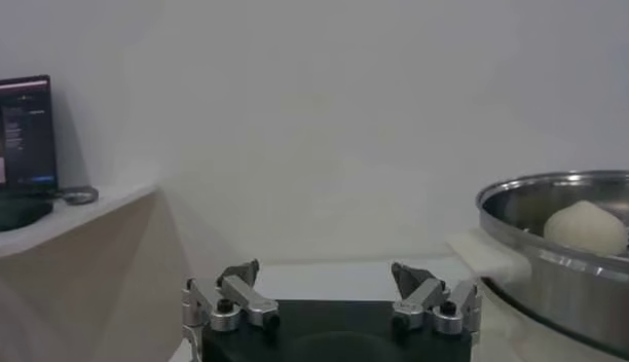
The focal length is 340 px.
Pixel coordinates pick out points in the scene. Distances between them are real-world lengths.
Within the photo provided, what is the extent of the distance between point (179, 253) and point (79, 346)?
16.49 inches

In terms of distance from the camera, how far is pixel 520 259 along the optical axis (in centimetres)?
27.5

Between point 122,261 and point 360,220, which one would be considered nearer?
point 360,220

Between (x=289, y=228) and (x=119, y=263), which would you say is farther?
(x=119, y=263)

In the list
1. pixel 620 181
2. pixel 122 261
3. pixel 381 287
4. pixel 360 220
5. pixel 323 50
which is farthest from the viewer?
pixel 122 261

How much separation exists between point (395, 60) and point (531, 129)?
0.30 m

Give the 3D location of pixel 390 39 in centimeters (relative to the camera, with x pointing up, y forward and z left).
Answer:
(27.5, 66.1, -14.7)

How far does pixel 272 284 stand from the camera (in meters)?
0.67

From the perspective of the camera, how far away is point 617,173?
0.42m

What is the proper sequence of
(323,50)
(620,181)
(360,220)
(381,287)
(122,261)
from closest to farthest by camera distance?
(620,181) → (381,287) → (323,50) → (360,220) → (122,261)

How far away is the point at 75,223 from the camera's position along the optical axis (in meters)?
0.55

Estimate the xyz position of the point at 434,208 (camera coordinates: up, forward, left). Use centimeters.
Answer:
(-5.7, 71.3, -25.3)

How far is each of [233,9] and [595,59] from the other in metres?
0.70

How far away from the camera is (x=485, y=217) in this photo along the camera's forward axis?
32.7cm

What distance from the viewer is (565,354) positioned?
10.02 inches

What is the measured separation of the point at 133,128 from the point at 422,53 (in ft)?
2.10

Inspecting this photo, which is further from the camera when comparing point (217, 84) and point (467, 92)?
point (217, 84)

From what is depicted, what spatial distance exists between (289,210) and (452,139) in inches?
14.65

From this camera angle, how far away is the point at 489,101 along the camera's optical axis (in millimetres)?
661

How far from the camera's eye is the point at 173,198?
776mm

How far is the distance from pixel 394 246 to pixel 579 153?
0.41 metres

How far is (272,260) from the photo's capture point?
2.526ft

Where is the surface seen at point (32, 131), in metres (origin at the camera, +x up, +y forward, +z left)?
(0.111, 0.745, 0.628)
